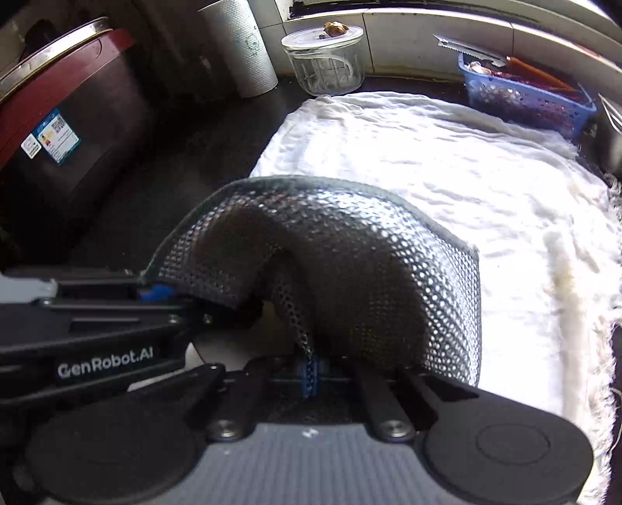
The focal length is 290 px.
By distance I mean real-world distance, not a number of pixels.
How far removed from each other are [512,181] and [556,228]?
0.194 ft

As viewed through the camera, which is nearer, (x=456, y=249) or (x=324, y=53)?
(x=456, y=249)

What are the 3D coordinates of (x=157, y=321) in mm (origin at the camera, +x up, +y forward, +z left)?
(-18, 96, 57)

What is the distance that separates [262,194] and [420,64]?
1.232 feet

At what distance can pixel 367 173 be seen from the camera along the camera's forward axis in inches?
9.22

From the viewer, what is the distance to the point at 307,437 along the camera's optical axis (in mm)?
52

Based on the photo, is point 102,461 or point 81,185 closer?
point 102,461

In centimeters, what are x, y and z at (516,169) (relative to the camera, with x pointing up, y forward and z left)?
(9.2, 19.6, -18.1)

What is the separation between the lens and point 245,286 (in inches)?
4.25

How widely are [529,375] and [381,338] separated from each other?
0.11 m

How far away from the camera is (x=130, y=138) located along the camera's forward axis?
34.1 cm

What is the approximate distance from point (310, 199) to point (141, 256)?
251 millimetres

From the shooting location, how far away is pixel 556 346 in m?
0.13

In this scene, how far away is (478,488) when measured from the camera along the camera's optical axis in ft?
0.10

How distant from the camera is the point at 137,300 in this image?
0.10 metres

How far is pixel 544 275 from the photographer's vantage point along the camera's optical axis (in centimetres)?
15.0

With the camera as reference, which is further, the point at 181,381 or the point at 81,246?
the point at 81,246

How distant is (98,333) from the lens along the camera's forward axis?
0.07m

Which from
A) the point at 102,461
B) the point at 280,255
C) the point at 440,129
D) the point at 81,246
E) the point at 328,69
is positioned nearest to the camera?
the point at 102,461

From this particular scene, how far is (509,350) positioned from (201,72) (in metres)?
0.57

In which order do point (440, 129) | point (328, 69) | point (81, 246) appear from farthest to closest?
point (81, 246) → point (328, 69) → point (440, 129)

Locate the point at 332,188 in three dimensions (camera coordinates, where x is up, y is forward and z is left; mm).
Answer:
(25, 81, -6)

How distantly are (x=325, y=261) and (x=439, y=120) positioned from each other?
0.27 m
